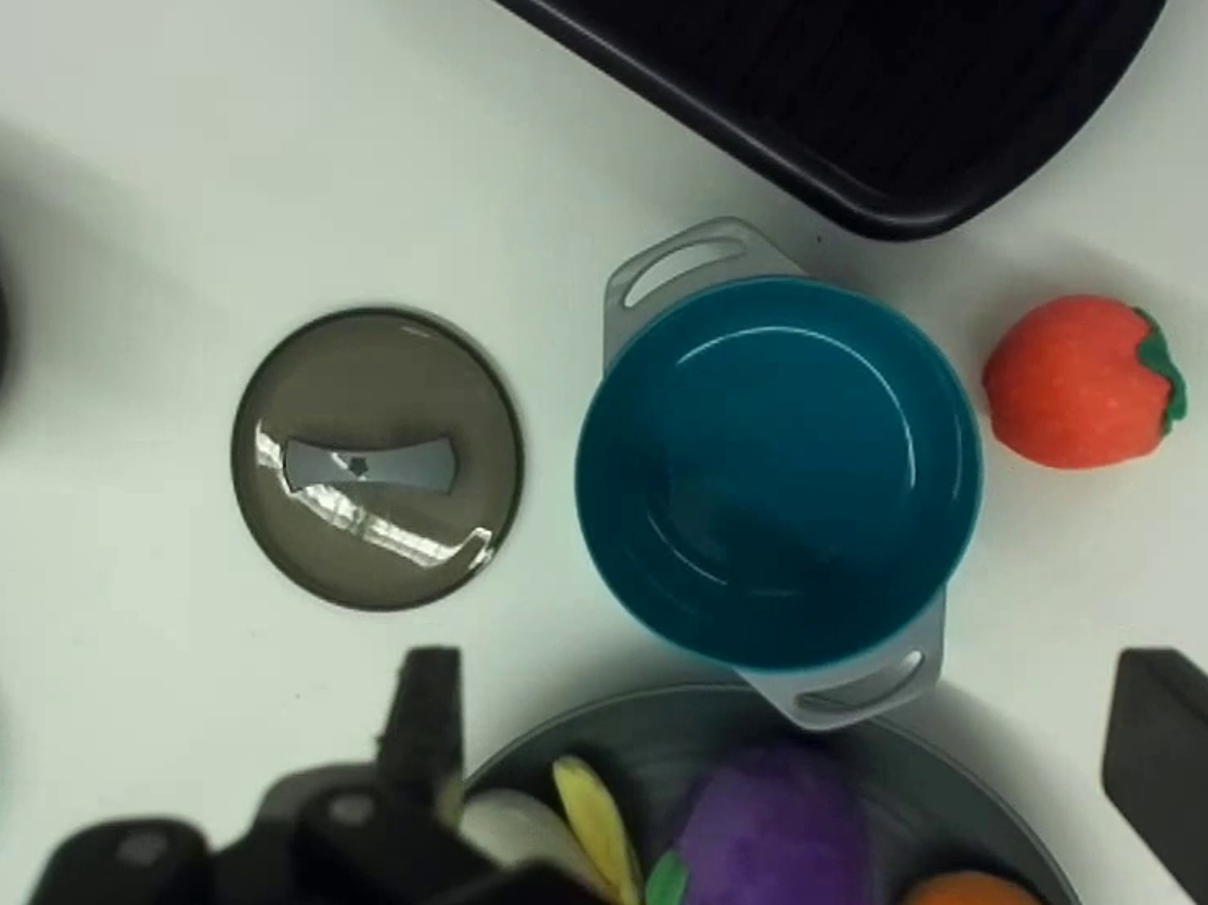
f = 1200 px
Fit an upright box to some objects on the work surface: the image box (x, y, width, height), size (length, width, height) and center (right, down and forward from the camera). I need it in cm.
- blue pot: [575, 219, 406, 511], [12.3, 12.0, 9.2], [5.2, 0.5, 37.4] cm

